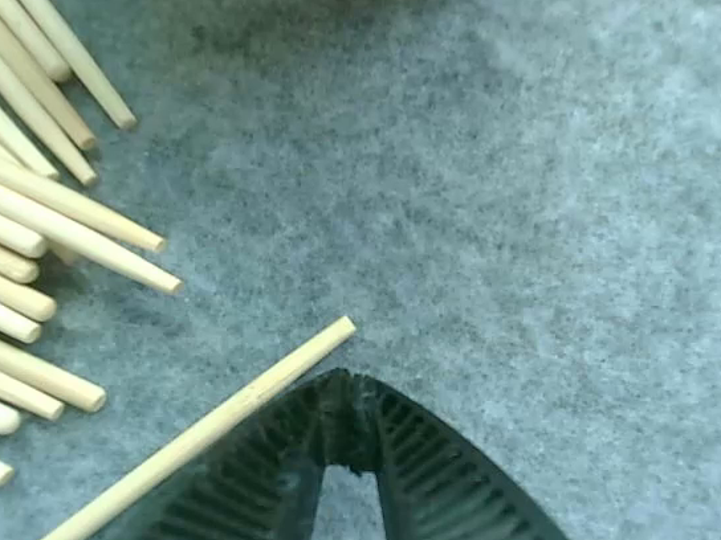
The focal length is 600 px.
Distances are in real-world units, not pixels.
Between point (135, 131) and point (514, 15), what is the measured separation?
0.101 metres

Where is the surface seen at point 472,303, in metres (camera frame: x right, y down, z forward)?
(0.027, 0.008, 0.142)

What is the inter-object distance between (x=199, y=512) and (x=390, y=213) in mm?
83

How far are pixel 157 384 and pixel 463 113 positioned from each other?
99 mm

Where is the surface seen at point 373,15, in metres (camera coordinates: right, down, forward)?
(0.003, -0.066, 0.156)

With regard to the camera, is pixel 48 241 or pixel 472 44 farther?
pixel 472 44

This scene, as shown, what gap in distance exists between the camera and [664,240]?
0.144m

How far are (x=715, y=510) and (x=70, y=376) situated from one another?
0.148 m

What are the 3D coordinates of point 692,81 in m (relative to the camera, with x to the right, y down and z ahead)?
(0.086, -0.049, 0.152)

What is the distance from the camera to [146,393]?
0.140 m

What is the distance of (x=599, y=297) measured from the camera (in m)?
0.142

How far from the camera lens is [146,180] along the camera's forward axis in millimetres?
148

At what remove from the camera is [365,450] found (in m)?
0.110

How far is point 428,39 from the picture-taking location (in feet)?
0.507

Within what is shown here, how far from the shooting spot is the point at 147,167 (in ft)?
0.489

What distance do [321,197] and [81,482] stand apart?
0.277 feet

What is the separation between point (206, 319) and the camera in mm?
142

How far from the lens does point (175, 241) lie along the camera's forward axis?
0.478ft

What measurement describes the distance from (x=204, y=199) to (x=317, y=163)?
0.029 m
